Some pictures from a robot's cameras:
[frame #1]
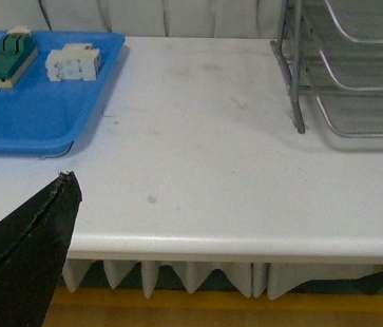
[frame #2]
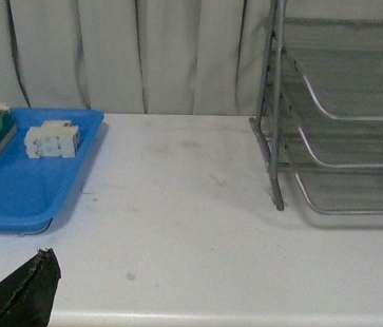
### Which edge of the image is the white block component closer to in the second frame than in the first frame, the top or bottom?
bottom

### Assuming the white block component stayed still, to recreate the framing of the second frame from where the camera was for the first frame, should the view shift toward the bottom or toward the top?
toward the top

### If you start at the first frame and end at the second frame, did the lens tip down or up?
up

